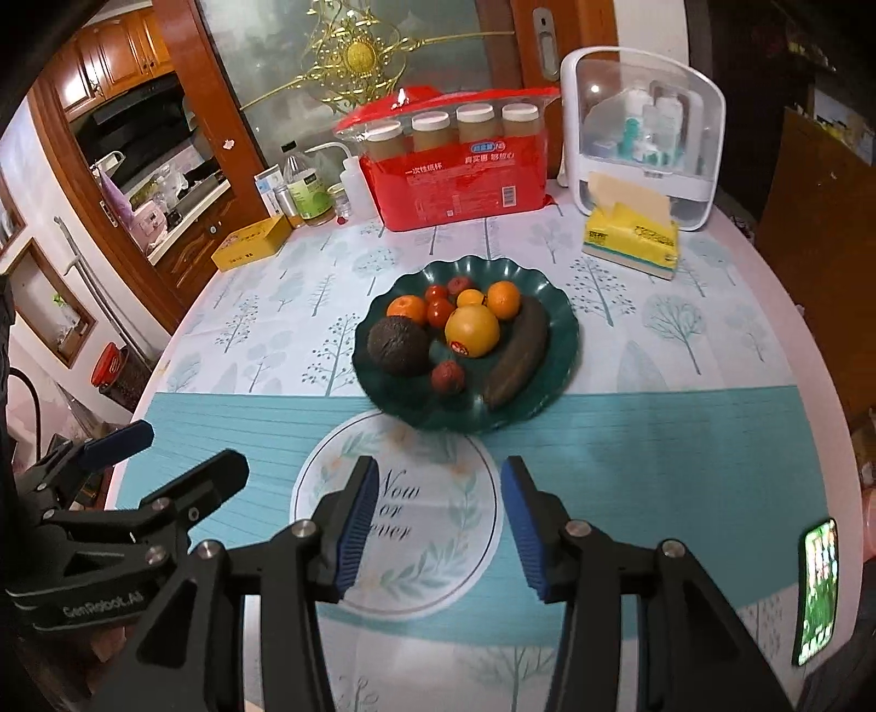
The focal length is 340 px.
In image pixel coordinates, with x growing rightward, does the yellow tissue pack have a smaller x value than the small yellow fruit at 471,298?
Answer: No
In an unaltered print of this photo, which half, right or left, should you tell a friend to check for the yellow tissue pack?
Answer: Right
